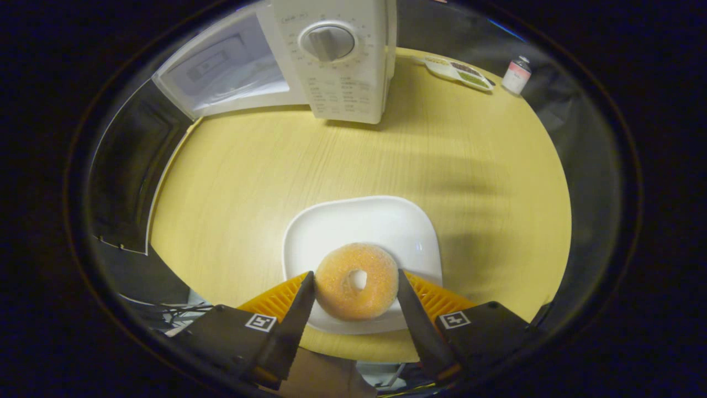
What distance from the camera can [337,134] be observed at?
199mm

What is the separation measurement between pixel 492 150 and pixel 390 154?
15.2 centimetres

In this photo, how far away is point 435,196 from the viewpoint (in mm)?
167

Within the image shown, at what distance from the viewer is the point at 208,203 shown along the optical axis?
0.188 m

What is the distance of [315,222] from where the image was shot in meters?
0.167

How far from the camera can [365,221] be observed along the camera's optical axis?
0.537ft

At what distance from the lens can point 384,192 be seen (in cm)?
17.3

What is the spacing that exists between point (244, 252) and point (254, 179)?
100 millimetres

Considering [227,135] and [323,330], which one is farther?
[227,135]

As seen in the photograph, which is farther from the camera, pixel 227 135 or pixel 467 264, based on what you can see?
pixel 227 135

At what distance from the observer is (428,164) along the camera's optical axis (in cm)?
17.8

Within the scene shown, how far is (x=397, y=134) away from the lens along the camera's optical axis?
0.192 metres

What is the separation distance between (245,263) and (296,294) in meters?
0.103

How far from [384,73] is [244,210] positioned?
8.62 inches

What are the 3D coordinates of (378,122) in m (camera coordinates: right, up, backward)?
(0.028, 0.105, -0.180)

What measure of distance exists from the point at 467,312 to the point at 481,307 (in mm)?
11

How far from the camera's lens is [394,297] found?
0.399 feet

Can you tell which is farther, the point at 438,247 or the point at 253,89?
the point at 253,89

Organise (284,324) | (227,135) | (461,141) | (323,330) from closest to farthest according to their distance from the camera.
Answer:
(284,324)
(323,330)
(461,141)
(227,135)

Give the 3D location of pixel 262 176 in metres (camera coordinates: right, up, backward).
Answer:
(-0.111, 0.038, -0.191)

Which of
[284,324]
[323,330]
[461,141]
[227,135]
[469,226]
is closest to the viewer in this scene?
[284,324]

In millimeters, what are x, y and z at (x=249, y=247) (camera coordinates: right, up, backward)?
(-117, -56, -168)

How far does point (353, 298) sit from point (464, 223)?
13.4 centimetres
